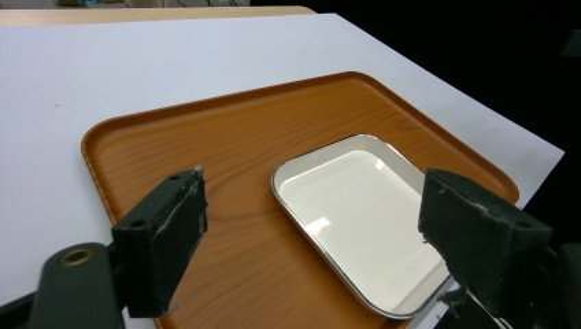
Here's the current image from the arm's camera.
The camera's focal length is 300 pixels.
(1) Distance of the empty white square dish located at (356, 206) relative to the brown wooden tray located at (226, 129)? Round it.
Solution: 0.15 meters
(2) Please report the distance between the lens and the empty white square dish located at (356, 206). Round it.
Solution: 0.27 meters
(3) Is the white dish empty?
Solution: Yes, it's empty.
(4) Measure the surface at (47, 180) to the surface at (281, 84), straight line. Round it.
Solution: 0.26 meters
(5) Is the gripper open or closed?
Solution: The gripper is open.
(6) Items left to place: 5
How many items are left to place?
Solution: 5 items
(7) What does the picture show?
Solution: A gripper's two black fingers are over a brown wood-grain tray that holds an empty white dish, on a white surface.
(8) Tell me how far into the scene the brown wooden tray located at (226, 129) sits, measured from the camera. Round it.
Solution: 0.30 meters
